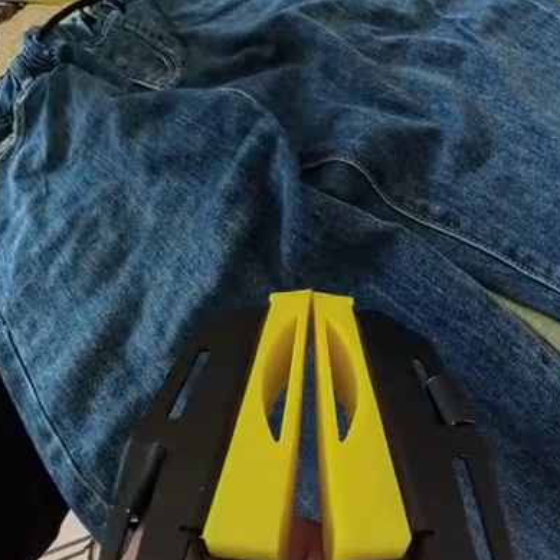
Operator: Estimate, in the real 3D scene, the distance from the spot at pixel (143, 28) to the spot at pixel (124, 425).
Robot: 36.1 cm
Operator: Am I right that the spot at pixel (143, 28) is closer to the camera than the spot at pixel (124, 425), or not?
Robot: No
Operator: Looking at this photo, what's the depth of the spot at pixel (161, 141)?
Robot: 28.1 cm
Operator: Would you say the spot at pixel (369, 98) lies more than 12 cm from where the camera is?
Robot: Yes
